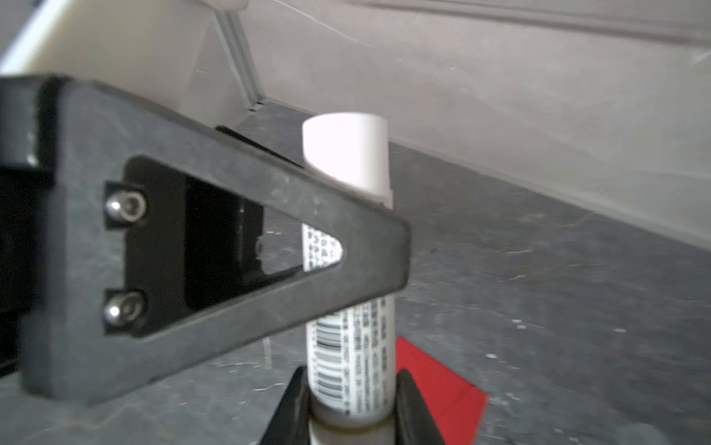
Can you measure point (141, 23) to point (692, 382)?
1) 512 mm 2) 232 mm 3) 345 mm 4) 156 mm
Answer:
1
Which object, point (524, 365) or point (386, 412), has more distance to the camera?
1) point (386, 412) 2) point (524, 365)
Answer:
2
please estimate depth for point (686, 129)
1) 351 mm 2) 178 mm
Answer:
1
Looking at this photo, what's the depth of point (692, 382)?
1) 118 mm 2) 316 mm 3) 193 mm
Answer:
2
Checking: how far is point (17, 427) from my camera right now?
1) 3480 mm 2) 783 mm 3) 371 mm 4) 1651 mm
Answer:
3
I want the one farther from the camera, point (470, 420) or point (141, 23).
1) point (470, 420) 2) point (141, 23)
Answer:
1
